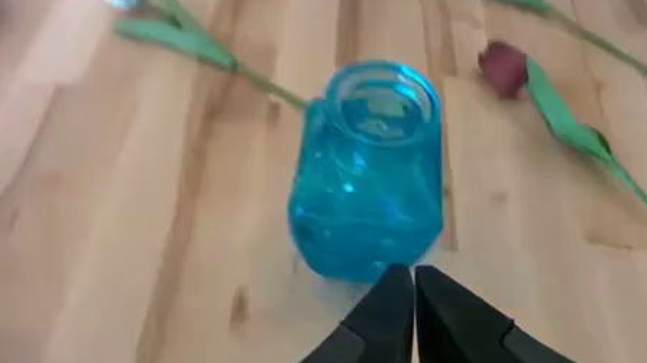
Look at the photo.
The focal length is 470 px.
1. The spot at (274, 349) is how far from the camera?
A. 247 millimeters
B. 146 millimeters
A
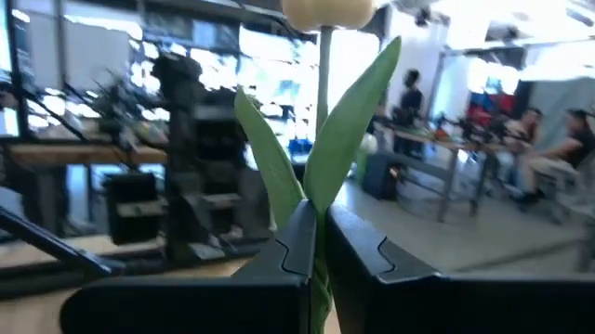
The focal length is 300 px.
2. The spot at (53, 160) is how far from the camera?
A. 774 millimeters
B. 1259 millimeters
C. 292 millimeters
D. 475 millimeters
B
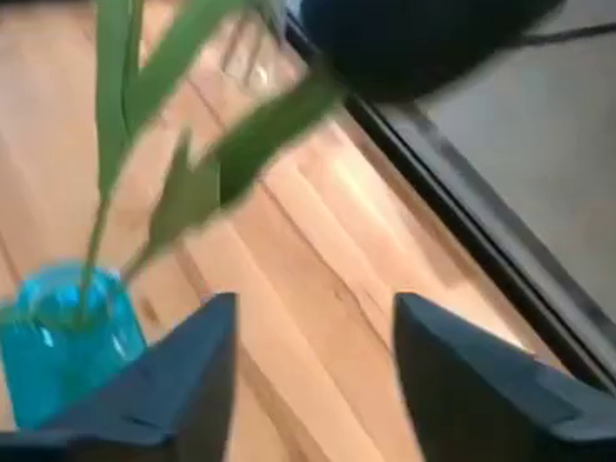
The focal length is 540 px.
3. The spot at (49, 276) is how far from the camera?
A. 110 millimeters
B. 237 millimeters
B
